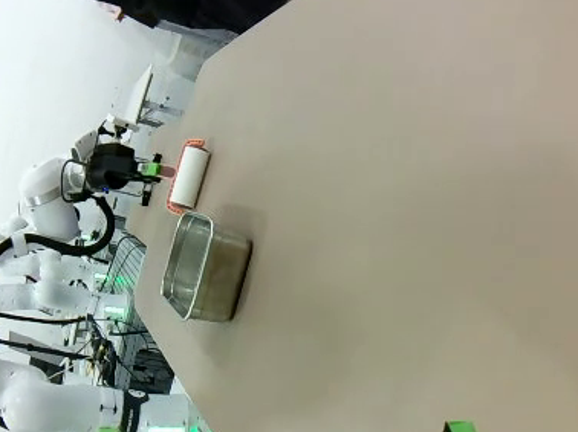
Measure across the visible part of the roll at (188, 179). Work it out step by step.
Actual size ≈ 10.9 cm
Endpoints: (180, 207), (198, 147)
Size in pixels = √((198 − 180)² + (207 − 147)²) = 63 px
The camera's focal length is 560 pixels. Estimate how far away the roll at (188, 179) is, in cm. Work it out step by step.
Depth = focal length × actual size / size in pixels = 560 × 10.9 / 63 = 96.9 cm
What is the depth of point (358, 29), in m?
0.535
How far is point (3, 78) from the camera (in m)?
4.032
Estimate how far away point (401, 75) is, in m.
0.445
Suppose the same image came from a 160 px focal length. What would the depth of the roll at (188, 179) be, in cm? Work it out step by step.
Depth = focal length × actual size / size in pixels = 160 × 10.9 / 63 = 27.7 cm
